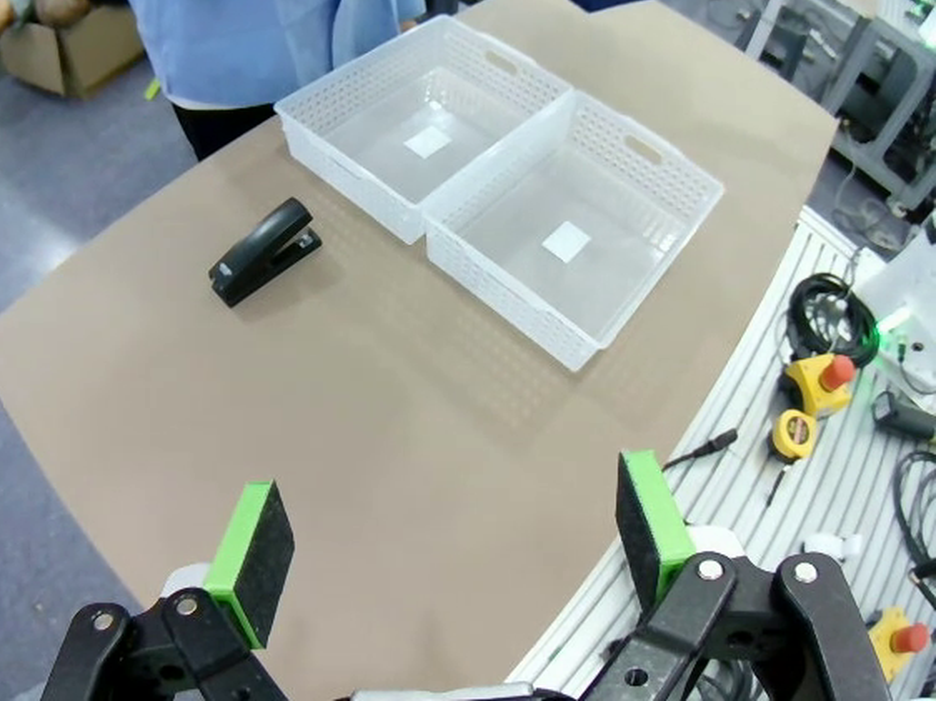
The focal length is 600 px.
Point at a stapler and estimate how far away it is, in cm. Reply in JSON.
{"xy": [265, 250], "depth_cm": 56.2}
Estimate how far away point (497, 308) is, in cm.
59.0
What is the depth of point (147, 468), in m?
0.490
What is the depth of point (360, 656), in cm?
42.3
